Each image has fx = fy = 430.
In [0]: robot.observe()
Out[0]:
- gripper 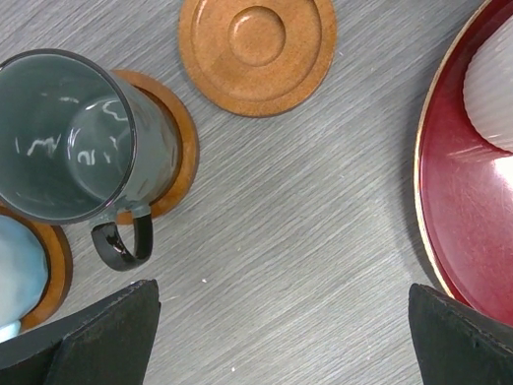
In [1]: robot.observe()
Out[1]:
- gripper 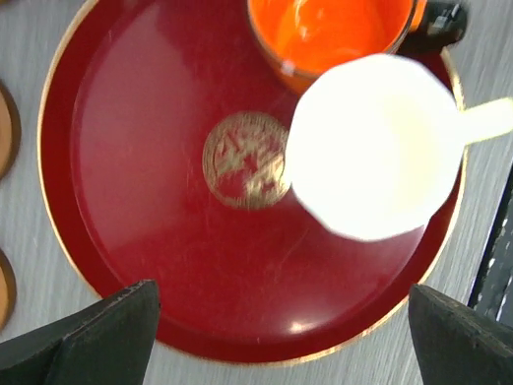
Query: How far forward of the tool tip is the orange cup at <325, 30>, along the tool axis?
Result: About 0.214 metres along the axis.
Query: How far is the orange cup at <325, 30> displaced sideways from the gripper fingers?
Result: Close to 0.028 metres right.
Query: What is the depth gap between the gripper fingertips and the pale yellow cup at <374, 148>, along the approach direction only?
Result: 0.079 metres or so.
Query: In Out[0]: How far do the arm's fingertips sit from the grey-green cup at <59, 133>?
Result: I'd put it at 0.223 metres.
